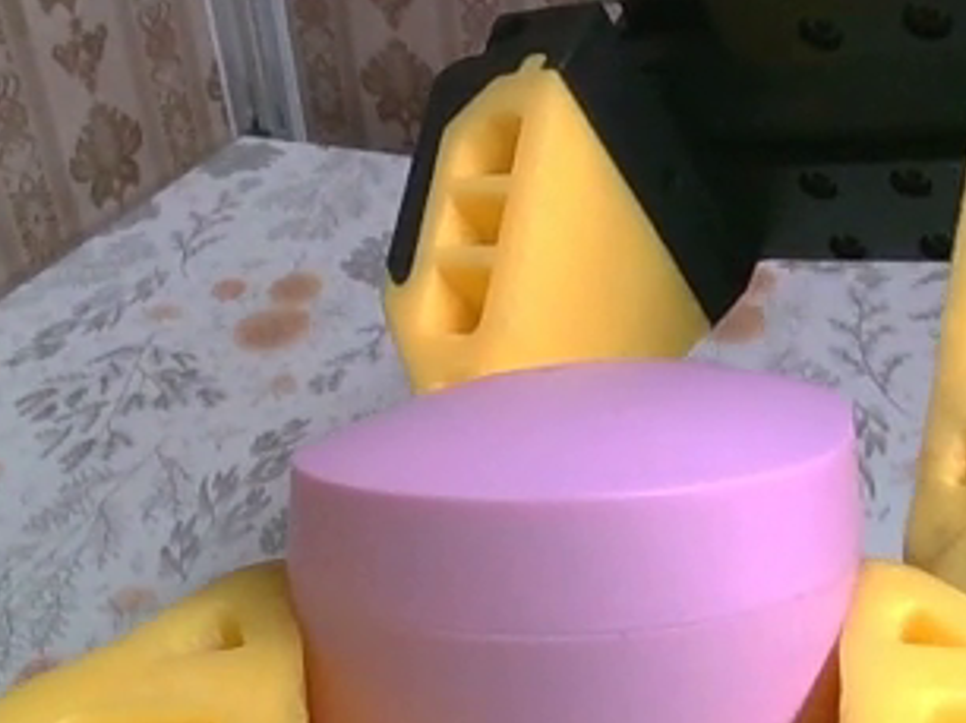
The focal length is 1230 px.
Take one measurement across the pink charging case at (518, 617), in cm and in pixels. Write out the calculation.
Actual span ~ 3.4 cm
Edges: (301, 617), (844, 617)
Apparent span = 844 - 301 = 543 px
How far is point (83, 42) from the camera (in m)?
0.79
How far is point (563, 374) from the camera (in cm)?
10.1
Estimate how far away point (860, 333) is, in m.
0.61
